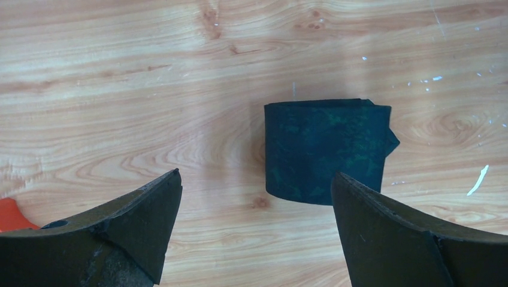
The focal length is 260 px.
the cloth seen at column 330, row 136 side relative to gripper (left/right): Right
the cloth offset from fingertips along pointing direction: 3 cm
